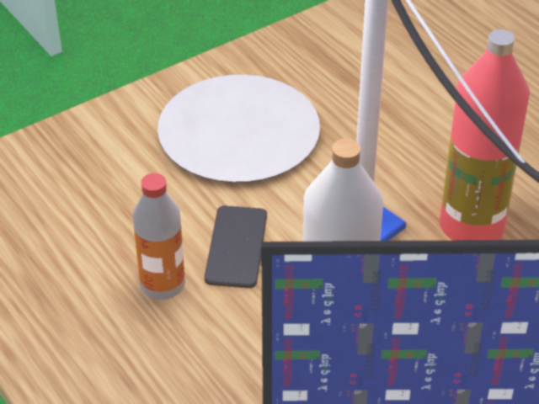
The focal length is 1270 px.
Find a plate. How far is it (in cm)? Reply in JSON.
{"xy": [238, 128], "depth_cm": 184.5}
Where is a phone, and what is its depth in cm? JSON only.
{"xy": [236, 247], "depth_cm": 167.0}
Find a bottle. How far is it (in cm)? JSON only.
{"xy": [474, 155], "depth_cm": 157.2}
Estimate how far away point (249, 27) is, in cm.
337.4
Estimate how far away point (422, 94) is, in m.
1.905
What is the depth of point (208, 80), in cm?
190.3
